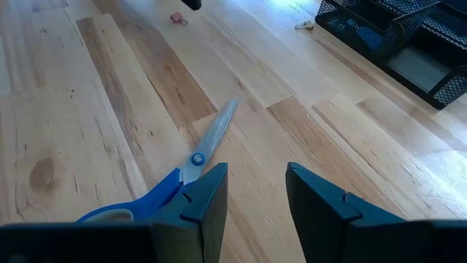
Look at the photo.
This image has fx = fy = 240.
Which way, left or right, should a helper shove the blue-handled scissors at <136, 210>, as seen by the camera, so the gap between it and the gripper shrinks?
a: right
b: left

a: right

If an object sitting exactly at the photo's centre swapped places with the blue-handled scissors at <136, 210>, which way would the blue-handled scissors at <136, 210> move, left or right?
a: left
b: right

b: right

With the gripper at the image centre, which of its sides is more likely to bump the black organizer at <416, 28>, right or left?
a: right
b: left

a: right

